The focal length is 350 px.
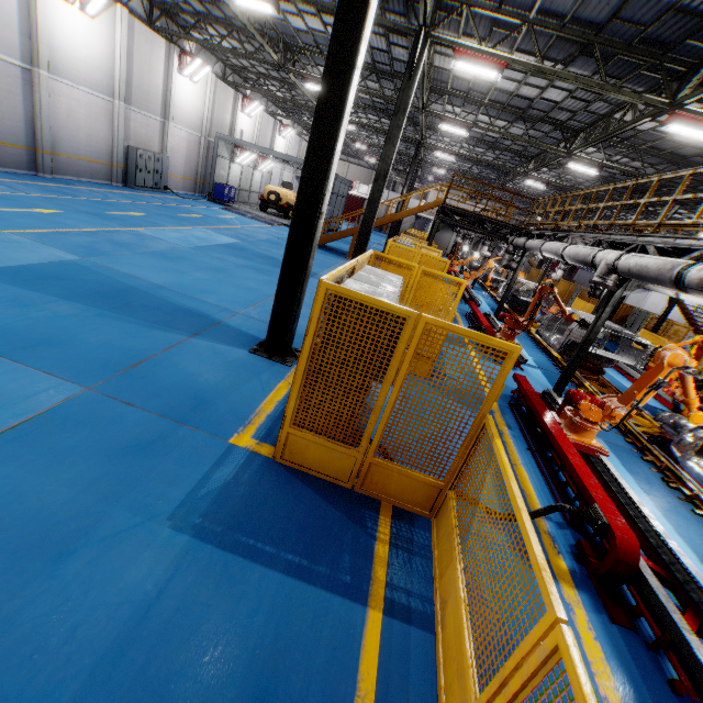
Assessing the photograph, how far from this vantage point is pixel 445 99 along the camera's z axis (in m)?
18.5

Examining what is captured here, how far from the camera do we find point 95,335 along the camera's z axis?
18.1 ft

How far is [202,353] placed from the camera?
5.98 m

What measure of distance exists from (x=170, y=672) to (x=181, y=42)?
96.1 feet

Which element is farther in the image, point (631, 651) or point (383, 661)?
point (631, 651)

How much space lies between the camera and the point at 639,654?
10.9 feet

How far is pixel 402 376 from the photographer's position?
11.6ft

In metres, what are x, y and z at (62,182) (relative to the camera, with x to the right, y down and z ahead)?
(-13.08, -7.62, 15.89)

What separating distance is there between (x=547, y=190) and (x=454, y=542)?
39.1 m

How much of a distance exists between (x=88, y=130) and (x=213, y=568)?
22.6 metres

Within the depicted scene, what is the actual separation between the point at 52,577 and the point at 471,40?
17190 mm

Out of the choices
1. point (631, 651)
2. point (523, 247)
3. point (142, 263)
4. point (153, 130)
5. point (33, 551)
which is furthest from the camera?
point (153, 130)

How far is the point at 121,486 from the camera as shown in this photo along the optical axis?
333cm

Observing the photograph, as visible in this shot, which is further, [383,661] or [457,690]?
[383,661]

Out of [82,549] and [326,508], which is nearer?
[82,549]

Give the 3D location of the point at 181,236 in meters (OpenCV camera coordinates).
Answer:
(-6.38, -4.32, 13.22)

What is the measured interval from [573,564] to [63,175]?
23.6 m

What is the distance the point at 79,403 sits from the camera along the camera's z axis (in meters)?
4.12

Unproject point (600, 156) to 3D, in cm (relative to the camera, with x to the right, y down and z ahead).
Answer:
(1402, -1099, 1981)

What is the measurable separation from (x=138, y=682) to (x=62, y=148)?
22103 millimetres

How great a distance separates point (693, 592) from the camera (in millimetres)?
3883

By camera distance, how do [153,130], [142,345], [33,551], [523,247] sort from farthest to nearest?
[153,130], [523,247], [142,345], [33,551]

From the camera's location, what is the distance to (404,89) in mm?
11148
